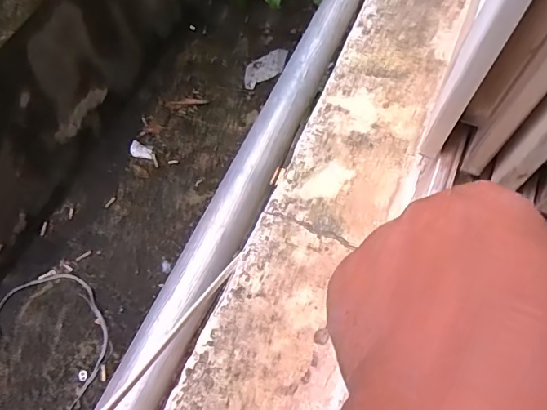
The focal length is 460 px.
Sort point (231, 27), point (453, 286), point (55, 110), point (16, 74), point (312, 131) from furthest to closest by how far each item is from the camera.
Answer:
point (231, 27) > point (55, 110) > point (16, 74) > point (312, 131) > point (453, 286)

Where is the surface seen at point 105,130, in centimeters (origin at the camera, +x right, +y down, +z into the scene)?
(-53.2, -23.7, 145.5)

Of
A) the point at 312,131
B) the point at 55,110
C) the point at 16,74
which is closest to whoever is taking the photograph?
the point at 312,131

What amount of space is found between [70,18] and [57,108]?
0.245 metres

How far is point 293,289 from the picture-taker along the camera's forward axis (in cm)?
28.7

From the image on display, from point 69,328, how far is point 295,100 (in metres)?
0.914

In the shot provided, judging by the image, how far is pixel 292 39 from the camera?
178.5cm

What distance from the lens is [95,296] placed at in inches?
49.33

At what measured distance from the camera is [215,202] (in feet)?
1.993

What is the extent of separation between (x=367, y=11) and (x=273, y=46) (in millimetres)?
1425

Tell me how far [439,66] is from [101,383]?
1117 millimetres

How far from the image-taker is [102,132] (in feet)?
4.718

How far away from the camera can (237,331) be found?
0.280 m

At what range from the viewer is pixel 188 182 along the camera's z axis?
4.692 feet

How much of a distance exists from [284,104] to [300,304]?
0.446m

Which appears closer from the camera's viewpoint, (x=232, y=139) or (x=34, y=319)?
(x=34, y=319)

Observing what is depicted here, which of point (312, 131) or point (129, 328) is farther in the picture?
point (129, 328)

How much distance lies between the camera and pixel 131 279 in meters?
1.279

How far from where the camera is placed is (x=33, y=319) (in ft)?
4.013

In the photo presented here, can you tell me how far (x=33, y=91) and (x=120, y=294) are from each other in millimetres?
581

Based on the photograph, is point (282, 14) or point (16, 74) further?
point (282, 14)

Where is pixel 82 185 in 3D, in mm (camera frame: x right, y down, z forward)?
(-572, -57, 1370)

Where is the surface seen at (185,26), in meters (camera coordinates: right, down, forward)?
(-0.394, -0.800, 2.058)
